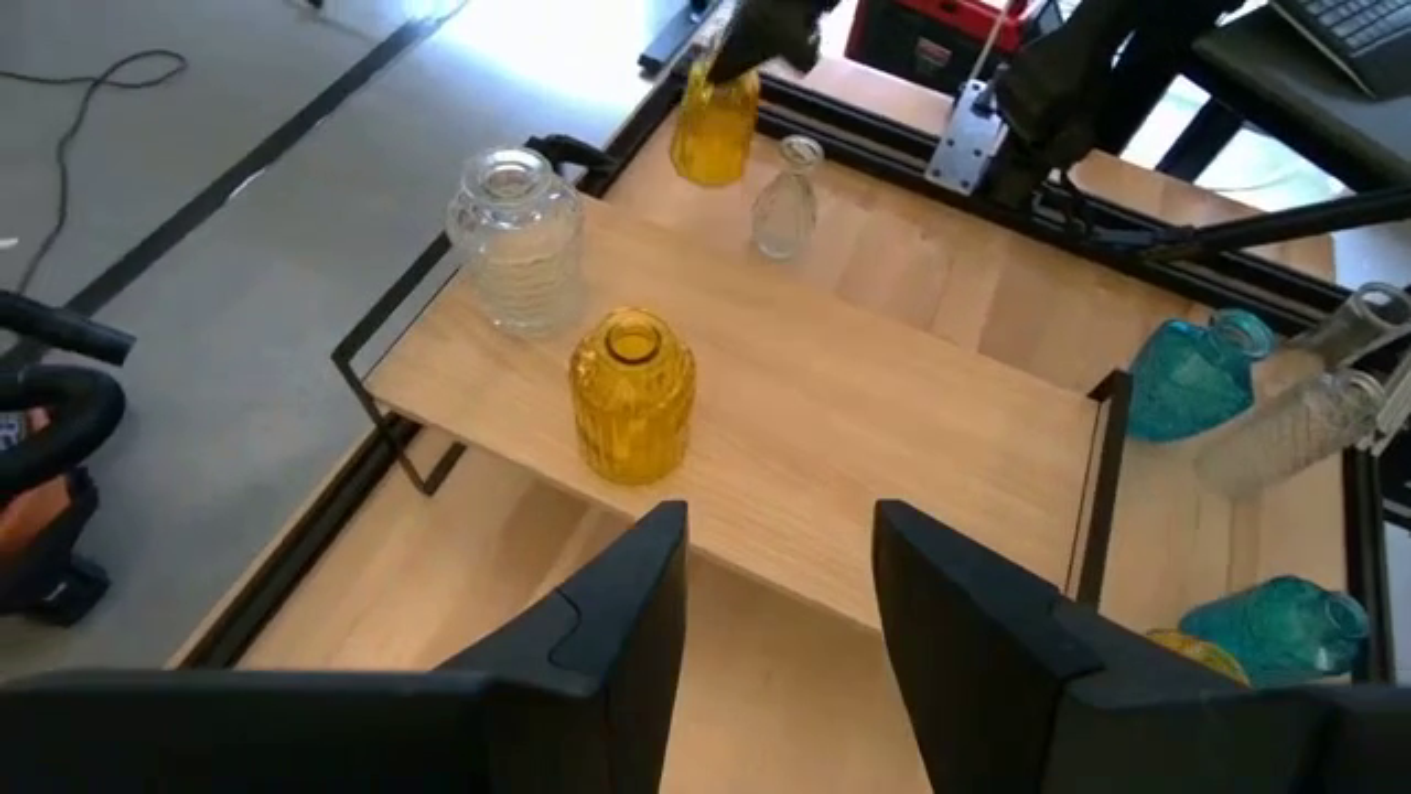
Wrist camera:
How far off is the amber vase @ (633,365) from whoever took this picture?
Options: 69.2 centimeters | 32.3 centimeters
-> 32.3 centimeters
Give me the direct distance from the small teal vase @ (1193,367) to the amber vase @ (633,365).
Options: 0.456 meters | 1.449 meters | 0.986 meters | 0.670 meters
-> 0.456 meters
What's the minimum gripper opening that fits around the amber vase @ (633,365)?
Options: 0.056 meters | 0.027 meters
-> 0.056 meters
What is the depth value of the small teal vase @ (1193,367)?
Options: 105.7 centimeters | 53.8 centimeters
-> 53.8 centimeters
